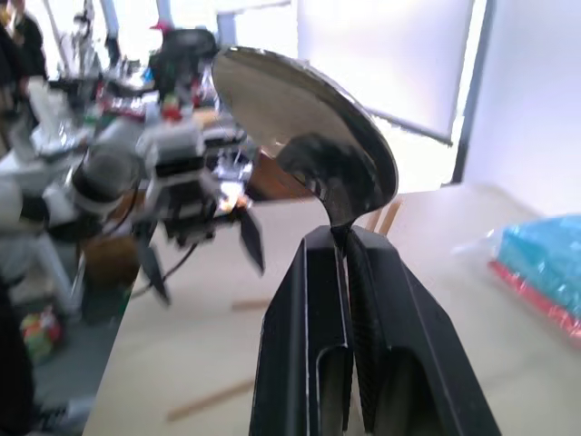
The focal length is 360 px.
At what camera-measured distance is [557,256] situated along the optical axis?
0.47 meters

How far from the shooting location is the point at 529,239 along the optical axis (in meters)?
0.50

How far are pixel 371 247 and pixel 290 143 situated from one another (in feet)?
0.12

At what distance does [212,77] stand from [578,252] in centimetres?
56.8

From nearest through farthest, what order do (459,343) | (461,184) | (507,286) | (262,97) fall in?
(459,343)
(262,97)
(507,286)
(461,184)

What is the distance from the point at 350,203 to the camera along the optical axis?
3.43 inches

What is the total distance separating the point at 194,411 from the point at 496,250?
1.796ft

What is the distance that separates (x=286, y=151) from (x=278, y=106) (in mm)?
14

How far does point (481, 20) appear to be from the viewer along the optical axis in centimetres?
90.8

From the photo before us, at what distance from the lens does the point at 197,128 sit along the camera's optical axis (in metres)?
0.34

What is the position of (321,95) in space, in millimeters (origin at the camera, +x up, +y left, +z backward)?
(26, -8, -76)

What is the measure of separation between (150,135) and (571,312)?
0.53 meters

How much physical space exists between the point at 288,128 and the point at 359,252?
1.43 inches

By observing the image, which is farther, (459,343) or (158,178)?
(158,178)

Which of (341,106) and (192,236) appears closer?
(341,106)

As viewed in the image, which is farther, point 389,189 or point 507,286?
point 507,286

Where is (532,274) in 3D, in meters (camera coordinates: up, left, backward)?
(-0.078, -0.343, -0.490)

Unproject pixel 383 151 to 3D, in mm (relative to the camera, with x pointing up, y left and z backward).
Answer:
(14, -21, -75)

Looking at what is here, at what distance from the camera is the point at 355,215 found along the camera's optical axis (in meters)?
0.09

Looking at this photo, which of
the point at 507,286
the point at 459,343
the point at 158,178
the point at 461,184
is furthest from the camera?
the point at 461,184

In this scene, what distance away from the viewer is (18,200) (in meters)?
0.39

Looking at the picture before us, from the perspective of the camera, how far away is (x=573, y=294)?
0.44 meters

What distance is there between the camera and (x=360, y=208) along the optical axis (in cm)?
8.6
